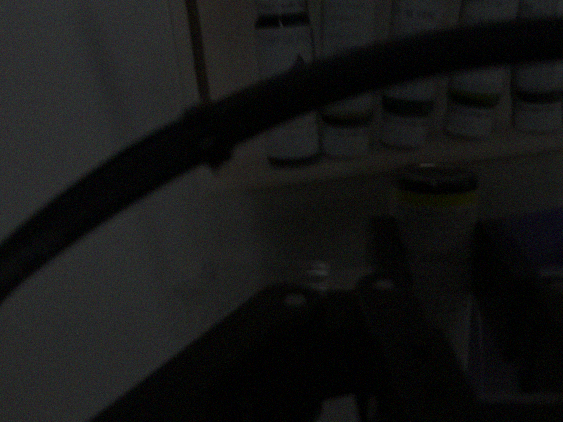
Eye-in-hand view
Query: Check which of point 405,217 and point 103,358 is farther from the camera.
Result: point 103,358
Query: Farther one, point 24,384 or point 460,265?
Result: point 24,384
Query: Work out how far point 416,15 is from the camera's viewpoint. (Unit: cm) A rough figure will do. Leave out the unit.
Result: 26
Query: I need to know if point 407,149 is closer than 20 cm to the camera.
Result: no
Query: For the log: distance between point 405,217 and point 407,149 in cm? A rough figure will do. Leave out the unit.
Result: 12
